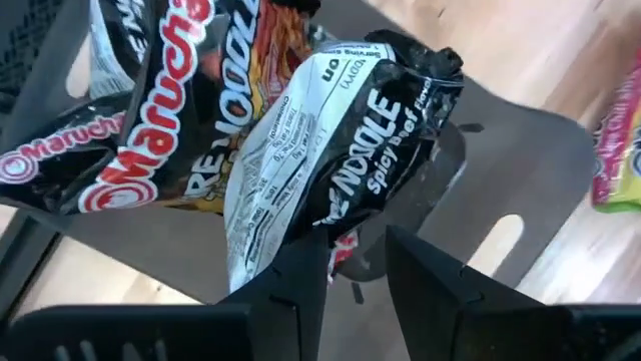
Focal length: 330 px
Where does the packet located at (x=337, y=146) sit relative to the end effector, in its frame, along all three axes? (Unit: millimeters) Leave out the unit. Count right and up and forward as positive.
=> [-6, +32, -1]
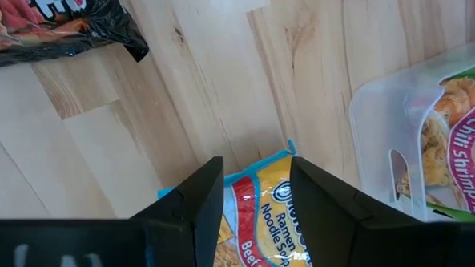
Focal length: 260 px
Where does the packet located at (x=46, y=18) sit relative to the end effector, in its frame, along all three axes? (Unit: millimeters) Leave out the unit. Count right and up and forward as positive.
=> [-109, +61, +48]
